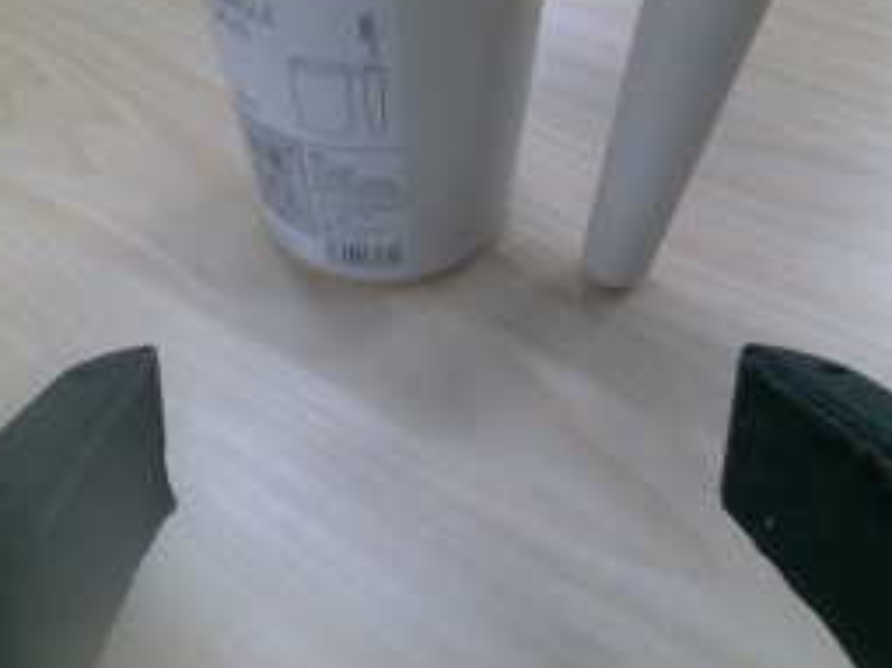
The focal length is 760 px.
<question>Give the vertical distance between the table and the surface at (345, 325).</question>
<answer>Approximately 0.0 inches</answer>
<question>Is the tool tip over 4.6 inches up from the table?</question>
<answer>No</answer>
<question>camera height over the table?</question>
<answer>Approximately 6.2 inches</answer>
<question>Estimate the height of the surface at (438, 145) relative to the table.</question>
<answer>Approximately 1.8 inches</answer>
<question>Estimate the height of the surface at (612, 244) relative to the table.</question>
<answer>Approximately 0.7 inches</answer>
